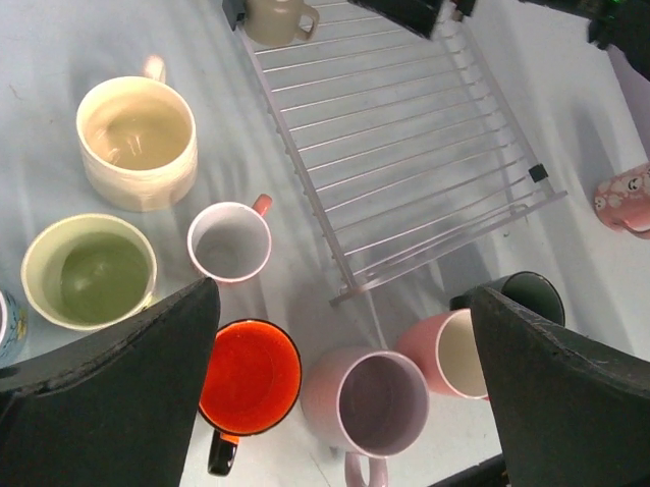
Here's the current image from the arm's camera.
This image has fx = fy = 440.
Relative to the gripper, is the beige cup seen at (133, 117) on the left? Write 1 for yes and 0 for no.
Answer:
1
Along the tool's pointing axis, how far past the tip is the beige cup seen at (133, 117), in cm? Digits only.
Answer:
27.2
